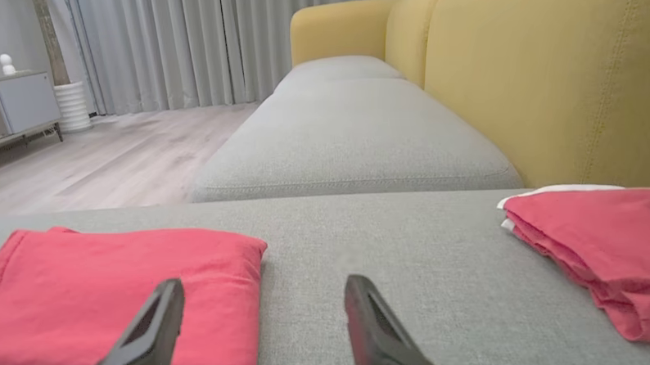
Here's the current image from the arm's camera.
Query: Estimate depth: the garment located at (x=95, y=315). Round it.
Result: 21 cm.
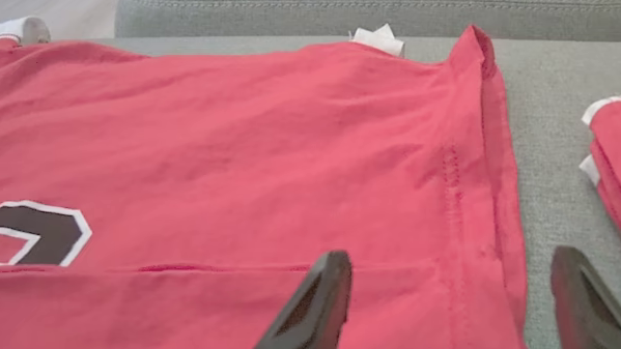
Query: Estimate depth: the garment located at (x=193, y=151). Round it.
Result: 23 cm.
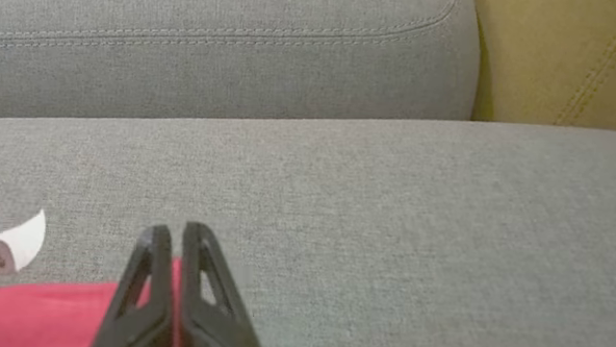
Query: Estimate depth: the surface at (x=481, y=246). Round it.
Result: 23 cm.
